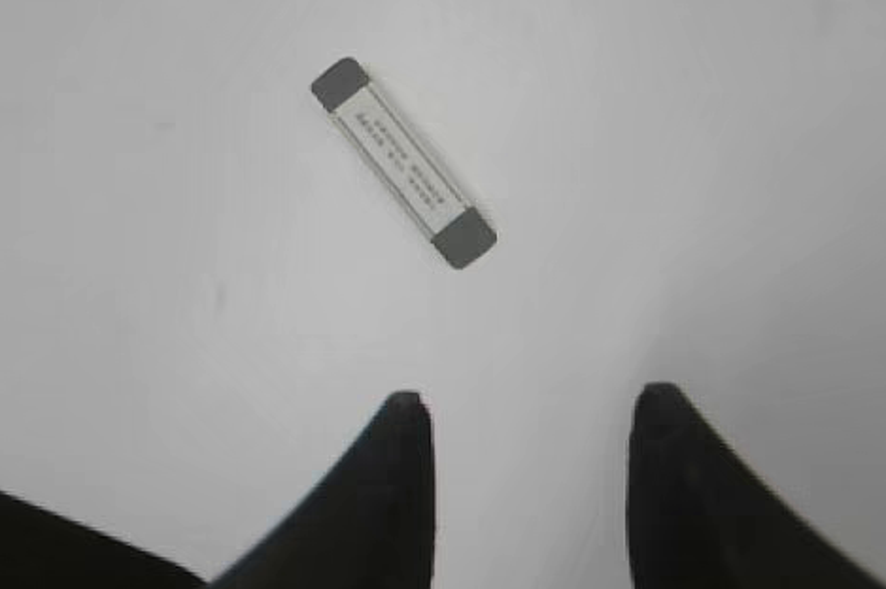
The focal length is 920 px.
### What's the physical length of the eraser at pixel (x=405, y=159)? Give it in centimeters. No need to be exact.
6 centimetres.

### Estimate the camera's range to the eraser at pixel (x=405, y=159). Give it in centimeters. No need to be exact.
24 centimetres.

